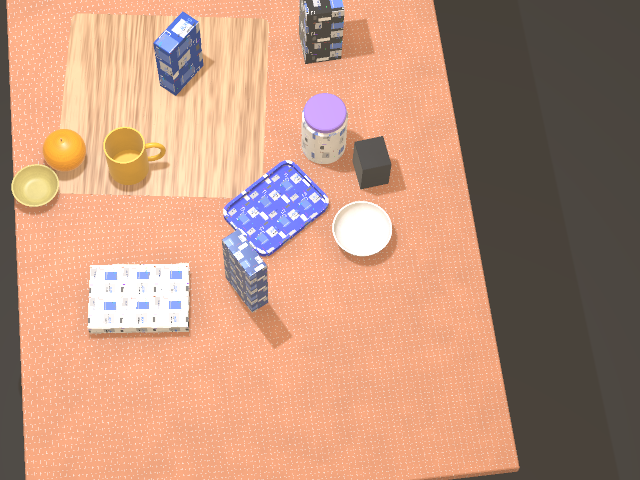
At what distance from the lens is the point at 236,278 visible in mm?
2544

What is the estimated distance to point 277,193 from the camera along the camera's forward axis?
2.70 meters

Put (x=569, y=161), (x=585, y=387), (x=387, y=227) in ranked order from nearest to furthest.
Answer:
(x=387, y=227) → (x=585, y=387) → (x=569, y=161)

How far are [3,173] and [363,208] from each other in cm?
128.9

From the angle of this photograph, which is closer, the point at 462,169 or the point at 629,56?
the point at 462,169

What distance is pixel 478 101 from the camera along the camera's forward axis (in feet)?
12.16

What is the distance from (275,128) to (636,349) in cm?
120.8

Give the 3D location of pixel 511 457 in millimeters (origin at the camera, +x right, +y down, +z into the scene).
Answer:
(345, 391, 2501)

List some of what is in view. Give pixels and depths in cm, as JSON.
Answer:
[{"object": "jar", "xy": [324, 128], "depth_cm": 260.2}, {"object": "tray", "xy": [276, 207], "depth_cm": 268.6}]

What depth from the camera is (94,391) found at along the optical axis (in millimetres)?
2533

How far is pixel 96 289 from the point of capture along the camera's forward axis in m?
2.58

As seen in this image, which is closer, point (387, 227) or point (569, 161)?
point (387, 227)

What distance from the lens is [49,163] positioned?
2666 mm

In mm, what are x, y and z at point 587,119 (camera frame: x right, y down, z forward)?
(711, -320, 3694)

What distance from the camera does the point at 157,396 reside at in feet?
8.31

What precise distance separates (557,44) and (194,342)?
166.1 centimetres

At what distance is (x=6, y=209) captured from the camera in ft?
11.64

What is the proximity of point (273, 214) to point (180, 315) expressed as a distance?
27.7cm
